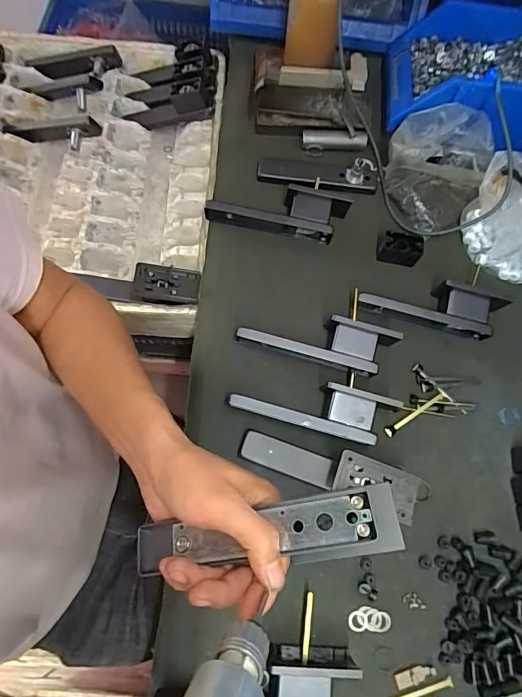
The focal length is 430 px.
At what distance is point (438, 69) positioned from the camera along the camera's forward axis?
2.070ft

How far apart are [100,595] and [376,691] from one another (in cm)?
32.7

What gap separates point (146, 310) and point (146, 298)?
0.02 m

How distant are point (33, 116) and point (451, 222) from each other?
676 mm

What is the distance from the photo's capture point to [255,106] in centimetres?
65.1

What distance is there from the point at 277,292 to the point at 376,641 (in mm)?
395

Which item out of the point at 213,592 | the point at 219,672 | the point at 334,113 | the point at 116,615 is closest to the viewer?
the point at 219,672

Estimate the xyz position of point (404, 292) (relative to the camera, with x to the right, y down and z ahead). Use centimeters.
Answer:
(19.0, -7.4, 57.4)

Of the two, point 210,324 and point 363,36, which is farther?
point 363,36

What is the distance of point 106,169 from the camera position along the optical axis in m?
0.67

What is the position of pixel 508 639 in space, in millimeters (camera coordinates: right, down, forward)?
(250, 294, 439)

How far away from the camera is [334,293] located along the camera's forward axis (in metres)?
0.56

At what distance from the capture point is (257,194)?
0.63 meters

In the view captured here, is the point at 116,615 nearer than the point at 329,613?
No

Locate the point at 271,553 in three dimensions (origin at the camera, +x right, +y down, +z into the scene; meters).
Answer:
(0.006, 0.130, 0.276)

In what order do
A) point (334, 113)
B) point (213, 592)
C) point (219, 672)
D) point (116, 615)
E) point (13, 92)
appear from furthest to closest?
point (13, 92) → point (334, 113) → point (116, 615) → point (213, 592) → point (219, 672)

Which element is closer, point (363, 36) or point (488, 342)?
point (488, 342)

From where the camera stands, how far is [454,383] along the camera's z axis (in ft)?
1.75

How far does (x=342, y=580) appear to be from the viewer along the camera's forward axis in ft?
1.49

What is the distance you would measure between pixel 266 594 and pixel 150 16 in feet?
4.10

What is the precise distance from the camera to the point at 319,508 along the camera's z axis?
0.974ft

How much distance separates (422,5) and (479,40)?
110mm

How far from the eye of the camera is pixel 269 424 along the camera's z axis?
1.637 feet
